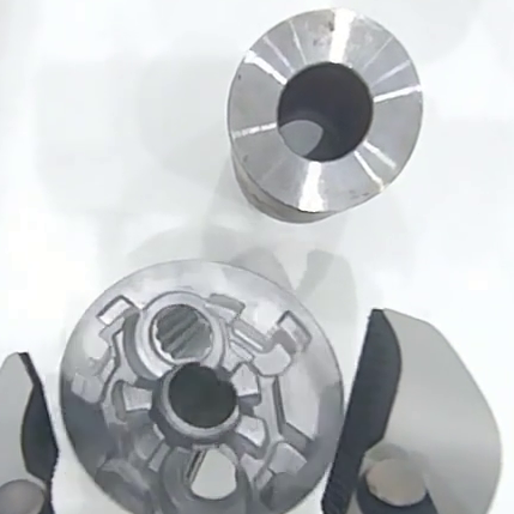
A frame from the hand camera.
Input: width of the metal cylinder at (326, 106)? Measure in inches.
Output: 1.5
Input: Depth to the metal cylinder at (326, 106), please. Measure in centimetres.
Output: 11.8
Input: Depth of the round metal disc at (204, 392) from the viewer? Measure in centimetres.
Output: 9.9
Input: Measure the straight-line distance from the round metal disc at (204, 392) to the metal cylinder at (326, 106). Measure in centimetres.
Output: 6.5
